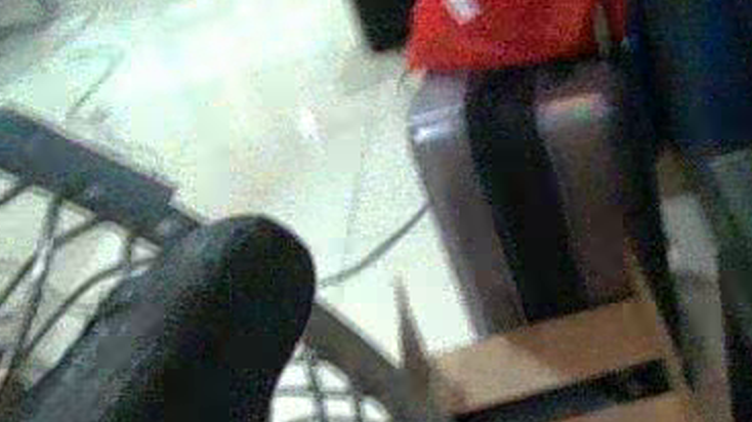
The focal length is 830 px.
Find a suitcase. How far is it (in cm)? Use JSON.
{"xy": [535, 175], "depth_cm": 89.8}
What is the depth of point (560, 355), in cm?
86.9
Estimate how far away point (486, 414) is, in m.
0.86
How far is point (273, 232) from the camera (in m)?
0.10
